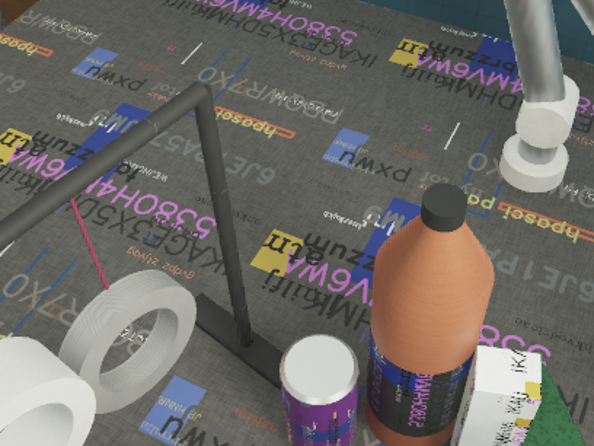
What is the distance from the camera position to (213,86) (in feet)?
3.453

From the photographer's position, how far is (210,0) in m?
1.183

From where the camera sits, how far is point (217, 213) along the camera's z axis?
2.010 feet

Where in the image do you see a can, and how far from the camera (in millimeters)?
[319, 395], 618 millimeters

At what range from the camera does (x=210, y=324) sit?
0.795 metres

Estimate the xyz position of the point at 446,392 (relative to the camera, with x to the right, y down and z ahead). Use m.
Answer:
(0.122, 0.138, 0.619)

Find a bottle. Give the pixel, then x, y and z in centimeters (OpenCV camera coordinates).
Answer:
[425, 324], at (9.1, 7.1, 53.5)

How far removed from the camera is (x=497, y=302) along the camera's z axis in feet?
2.658

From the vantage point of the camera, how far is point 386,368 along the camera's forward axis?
61.0 centimetres

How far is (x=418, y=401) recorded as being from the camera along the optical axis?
0.625 m

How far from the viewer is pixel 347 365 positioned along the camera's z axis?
634mm

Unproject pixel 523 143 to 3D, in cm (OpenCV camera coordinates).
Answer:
(26.6, -9.3, 88.1)
